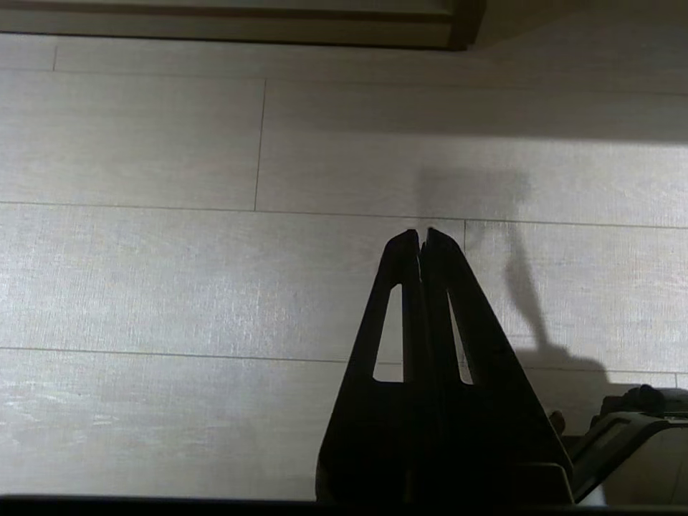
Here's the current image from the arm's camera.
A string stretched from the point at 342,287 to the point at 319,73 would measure 31 cm.
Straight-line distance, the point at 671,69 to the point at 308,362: 66 cm.
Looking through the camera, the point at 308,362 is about 62 cm away.
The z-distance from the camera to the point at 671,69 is 64 cm.
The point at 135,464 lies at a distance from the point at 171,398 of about 9 cm.
